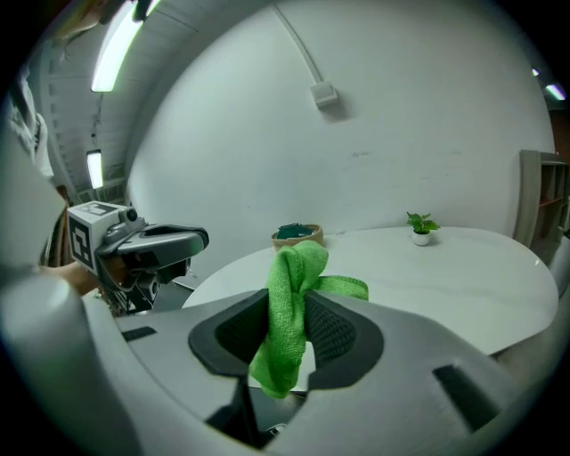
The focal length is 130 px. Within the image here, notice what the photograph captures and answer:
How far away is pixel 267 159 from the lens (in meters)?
0.60

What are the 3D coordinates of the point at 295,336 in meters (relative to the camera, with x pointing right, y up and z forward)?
(0.007, -0.082, 0.081)

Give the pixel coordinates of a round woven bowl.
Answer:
(297, 235)

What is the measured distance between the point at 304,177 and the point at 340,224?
0.882 ft

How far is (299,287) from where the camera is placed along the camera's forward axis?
0.347 feet

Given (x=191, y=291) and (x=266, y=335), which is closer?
(x=266, y=335)

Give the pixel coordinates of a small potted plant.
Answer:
[422,228]

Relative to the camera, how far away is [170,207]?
1102 millimetres

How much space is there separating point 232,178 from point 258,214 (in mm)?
253

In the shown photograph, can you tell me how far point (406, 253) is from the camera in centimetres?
33.1

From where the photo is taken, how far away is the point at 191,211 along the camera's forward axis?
96.8 cm

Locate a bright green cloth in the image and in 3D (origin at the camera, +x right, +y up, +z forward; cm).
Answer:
(291, 302), at (0.5, -6.1, 9.6)

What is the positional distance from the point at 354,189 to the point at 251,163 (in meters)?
0.50

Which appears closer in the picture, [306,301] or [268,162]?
[306,301]

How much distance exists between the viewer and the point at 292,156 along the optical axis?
551mm

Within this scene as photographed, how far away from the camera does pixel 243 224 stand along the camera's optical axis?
0.80 meters

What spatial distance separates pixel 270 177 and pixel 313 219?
288 mm

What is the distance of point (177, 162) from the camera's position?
0.84m

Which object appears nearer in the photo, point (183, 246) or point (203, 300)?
point (183, 246)

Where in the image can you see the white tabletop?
(445,277)

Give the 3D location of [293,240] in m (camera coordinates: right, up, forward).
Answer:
(0.028, -0.057, 0.487)
